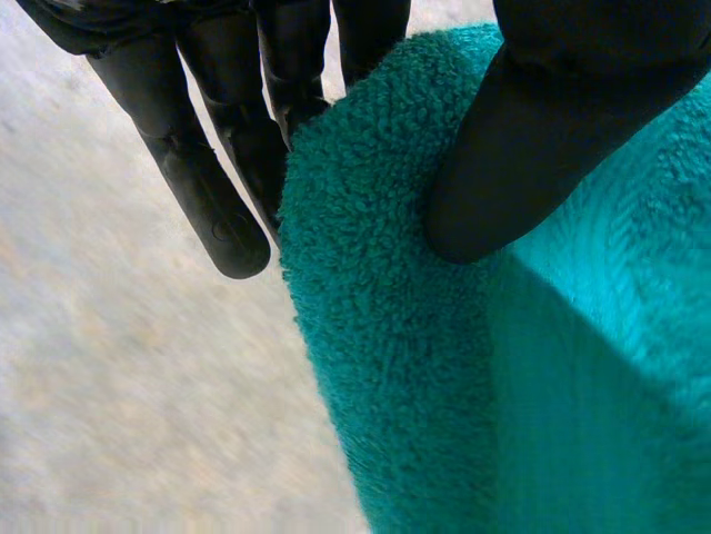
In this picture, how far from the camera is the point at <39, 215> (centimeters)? ~58.6 cm
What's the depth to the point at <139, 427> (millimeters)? ~571 mm
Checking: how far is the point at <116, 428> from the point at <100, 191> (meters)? ~0.323 m
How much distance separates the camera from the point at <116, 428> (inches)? ~22.3 in
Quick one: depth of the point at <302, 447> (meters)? ~0.614 m
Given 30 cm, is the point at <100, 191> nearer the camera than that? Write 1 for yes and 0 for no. 0
